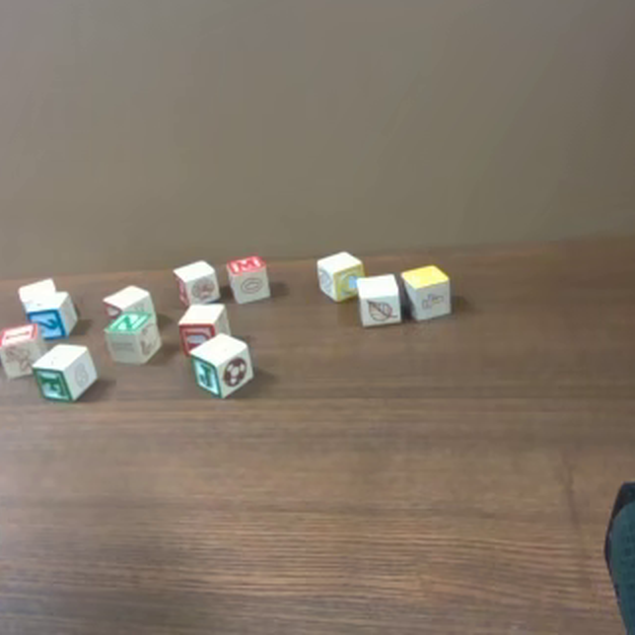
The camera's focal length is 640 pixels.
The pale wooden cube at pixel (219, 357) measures 4.4 centimetres across.
